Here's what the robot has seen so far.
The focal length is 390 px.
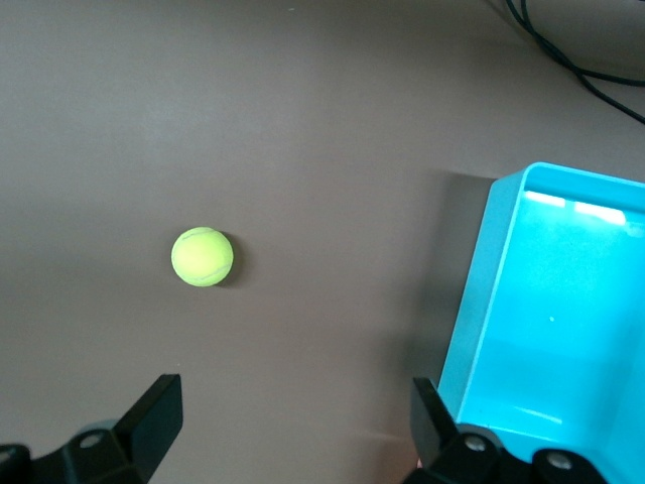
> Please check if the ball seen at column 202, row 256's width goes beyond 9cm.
No.
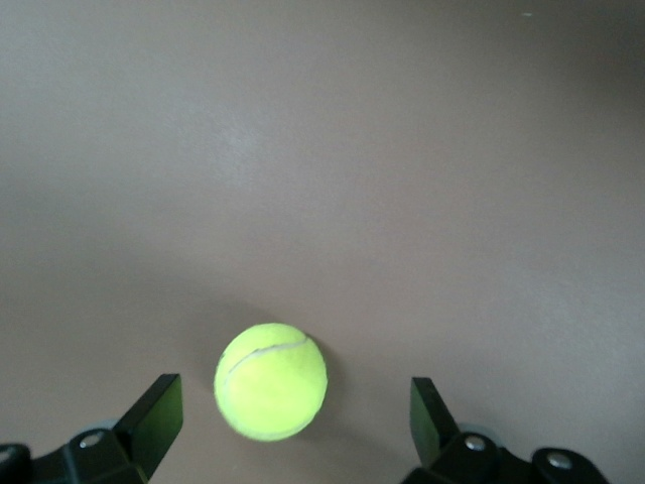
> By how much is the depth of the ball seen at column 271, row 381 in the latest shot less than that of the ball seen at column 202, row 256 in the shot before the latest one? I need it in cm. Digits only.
20.2
